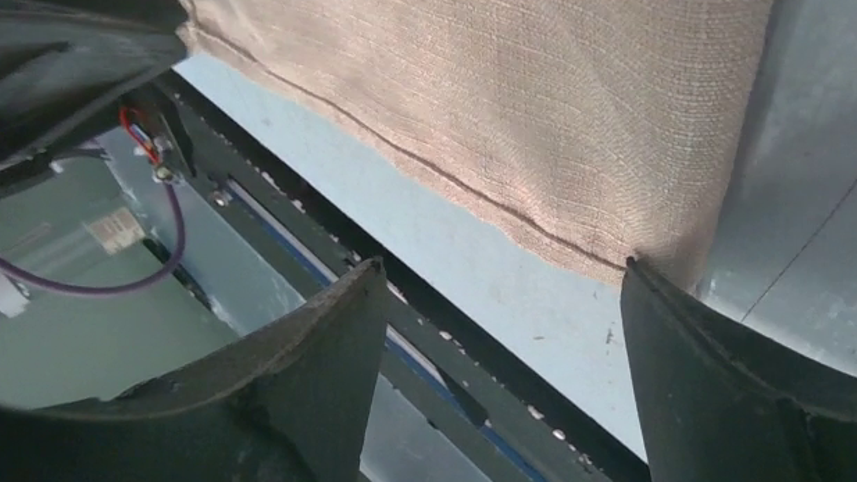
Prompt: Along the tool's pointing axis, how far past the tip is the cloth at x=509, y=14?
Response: 3.2 cm

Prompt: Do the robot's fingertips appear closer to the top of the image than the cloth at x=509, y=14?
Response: no

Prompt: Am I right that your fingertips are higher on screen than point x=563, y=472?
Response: yes

